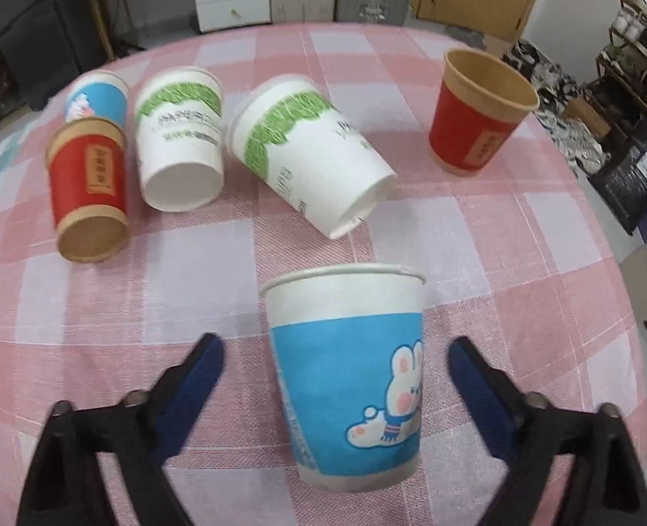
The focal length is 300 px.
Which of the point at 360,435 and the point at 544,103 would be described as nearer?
the point at 360,435

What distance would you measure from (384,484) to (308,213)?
5.28 inches

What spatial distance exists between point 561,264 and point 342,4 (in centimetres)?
146.6

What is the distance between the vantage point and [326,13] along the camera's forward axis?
1.06 m

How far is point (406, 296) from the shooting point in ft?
0.35

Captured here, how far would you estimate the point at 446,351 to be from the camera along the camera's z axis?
0.16 m

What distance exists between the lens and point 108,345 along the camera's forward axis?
0.493 feet

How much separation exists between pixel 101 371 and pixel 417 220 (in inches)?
9.27

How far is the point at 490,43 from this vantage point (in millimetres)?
1439

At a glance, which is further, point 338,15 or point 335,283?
point 338,15

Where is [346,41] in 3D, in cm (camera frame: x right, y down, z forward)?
(2.7, -28.7, 30.9)

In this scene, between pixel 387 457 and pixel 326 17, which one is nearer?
pixel 387 457

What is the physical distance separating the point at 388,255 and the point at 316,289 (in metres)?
0.10

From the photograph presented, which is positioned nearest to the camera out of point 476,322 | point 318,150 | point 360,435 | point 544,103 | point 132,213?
point 360,435

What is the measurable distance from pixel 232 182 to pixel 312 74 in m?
0.16

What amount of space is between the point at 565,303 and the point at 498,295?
0.07 meters

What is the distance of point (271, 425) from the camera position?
140mm

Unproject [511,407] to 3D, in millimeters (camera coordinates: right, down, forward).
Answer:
(52, 41, 64)

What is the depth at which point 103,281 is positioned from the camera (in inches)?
6.59

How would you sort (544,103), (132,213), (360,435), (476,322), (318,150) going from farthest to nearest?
(544,103), (132,213), (476,322), (318,150), (360,435)

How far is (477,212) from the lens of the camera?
0.20 meters

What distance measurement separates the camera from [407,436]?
0.313 feet

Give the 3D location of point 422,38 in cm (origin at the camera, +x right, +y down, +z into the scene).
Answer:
(14.3, -33.4, 33.5)
